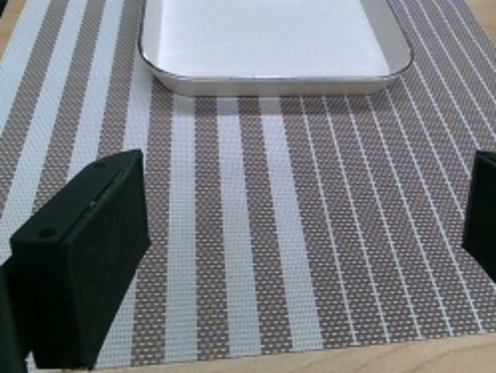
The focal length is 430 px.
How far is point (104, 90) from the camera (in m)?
0.226
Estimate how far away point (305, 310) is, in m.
0.164
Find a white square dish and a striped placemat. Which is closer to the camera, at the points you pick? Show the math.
White square dish: at (269, 24), depth: about 27.3 cm
Striped placemat: at (307, 190), depth: about 19.8 cm
Depths: 19.8 < 27.3
Closer to the camera: striped placemat
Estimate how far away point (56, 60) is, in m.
0.237
